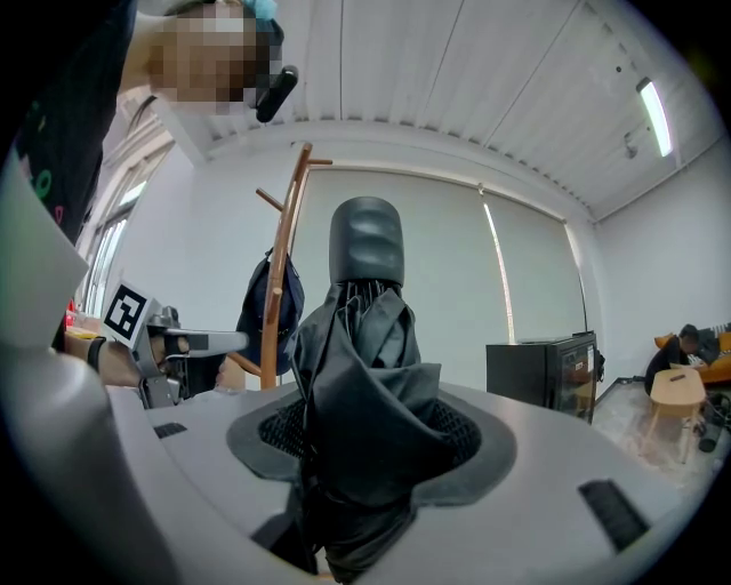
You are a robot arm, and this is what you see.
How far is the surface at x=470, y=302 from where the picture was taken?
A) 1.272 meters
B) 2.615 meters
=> A
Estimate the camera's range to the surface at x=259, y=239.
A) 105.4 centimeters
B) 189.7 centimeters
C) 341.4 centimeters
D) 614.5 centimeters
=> A
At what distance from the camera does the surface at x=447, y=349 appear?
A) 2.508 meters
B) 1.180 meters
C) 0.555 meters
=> B
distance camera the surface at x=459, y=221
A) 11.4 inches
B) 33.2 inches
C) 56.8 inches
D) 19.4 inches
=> C
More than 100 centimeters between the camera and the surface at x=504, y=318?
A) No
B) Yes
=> B
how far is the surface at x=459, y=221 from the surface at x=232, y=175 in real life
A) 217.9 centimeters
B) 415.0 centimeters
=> A
